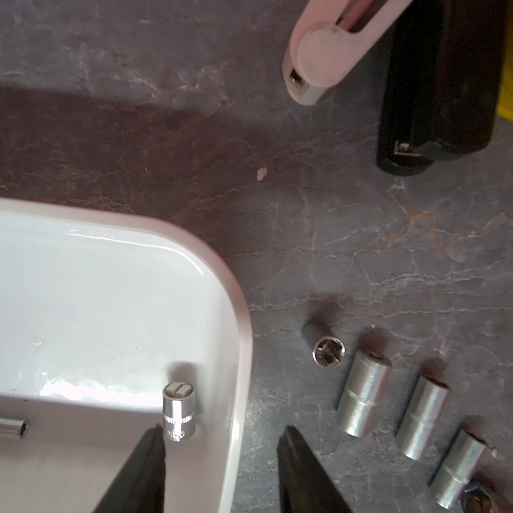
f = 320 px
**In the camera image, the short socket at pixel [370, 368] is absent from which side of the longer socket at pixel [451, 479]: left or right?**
right

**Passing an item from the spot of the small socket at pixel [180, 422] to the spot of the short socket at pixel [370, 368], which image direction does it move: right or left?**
right

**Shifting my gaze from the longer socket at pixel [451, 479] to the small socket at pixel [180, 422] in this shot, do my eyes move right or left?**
left

